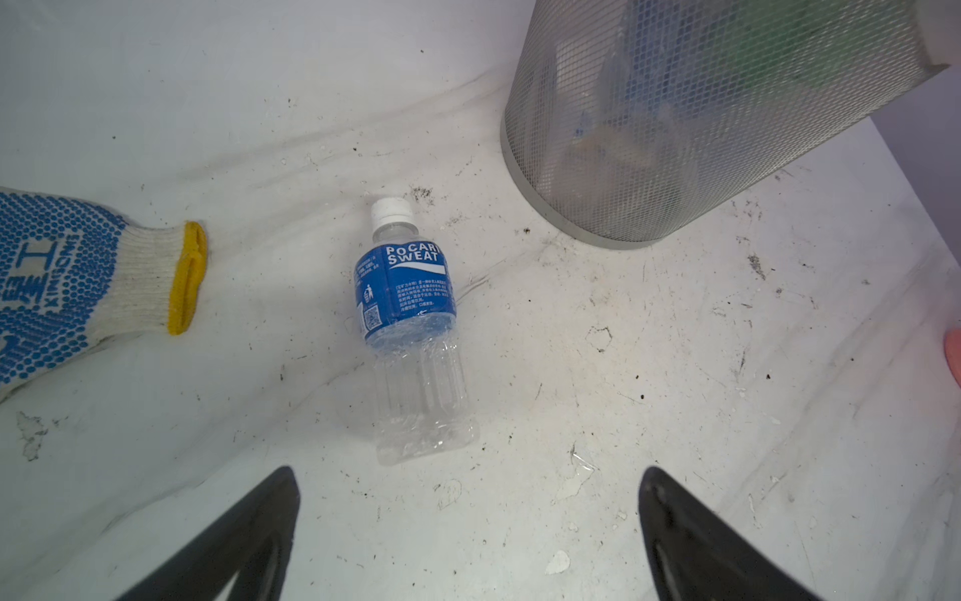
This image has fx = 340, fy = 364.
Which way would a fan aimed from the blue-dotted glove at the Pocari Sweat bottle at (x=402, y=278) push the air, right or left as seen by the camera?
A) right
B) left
A
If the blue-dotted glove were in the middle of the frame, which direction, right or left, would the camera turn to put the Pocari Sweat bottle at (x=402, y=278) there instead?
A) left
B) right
B
